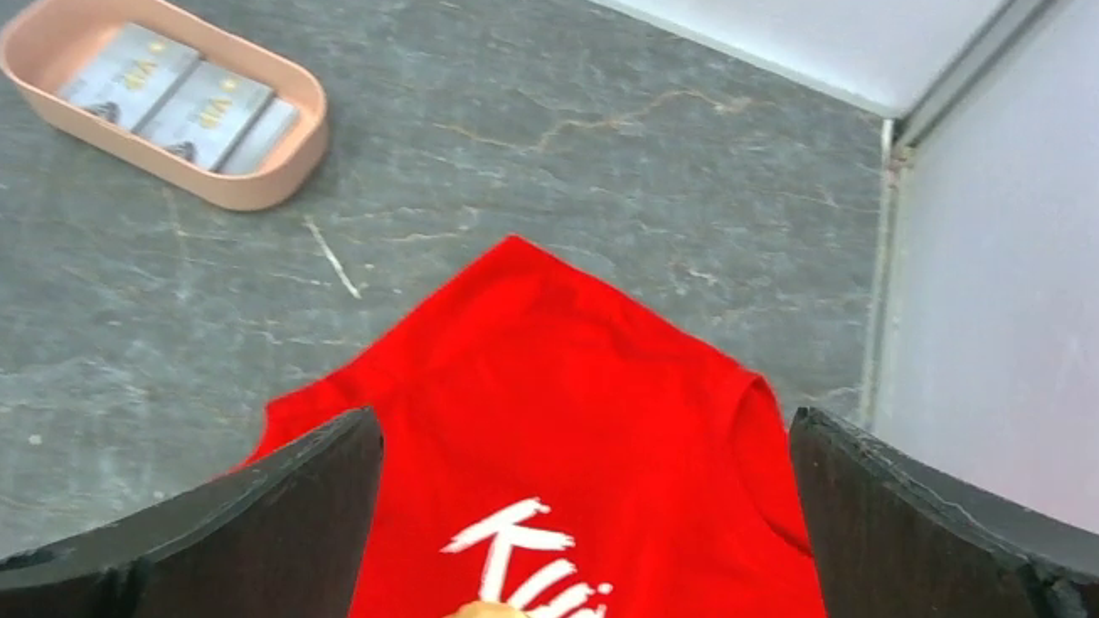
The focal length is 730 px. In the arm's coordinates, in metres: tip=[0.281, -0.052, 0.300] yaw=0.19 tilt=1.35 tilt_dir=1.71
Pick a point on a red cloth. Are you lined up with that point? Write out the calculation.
Red cloth: pixel (568, 418)
Where the gripper would land, going straight down: (481, 593)
Gap right in the picture ≈ 0.045 m
Gap up in the picture ≈ 0.102 m
Picture right, in the arm's axes = (cos(yaw), sin(yaw)) = (cos(0.19), sin(0.19)) = (0.982, 0.189)
Picture up, in the arm's axes = (-sin(yaw), cos(yaw)) = (-0.189, 0.982)
Move = gap right × picture right + gap up × picture up = 0.045 × (0.982, 0.189) + 0.102 × (-0.189, 0.982) = (0.025, 0.109) m
Goal = tip + move = (0.281, -0.052) + (0.025, 0.109) = (0.306, 0.057) m
Distance to move = √(0.025² + 0.109²) = 0.112 m
Lined up (within 0.02 m)? 0.112 ≥ 0.02, so no
